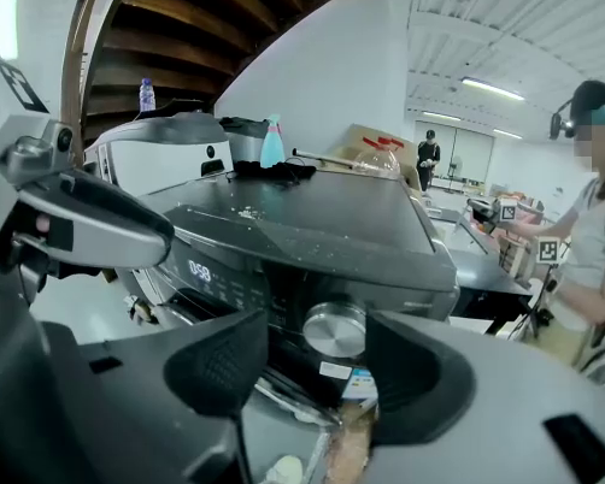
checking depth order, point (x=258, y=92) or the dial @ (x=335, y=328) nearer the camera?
the dial @ (x=335, y=328)

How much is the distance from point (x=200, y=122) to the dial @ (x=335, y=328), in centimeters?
~83 cm

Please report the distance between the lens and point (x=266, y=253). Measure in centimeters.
~17 cm

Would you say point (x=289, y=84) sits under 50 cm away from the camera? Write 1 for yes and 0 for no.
0

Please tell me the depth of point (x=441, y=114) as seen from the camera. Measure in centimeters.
~398 cm

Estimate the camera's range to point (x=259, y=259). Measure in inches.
~7 in

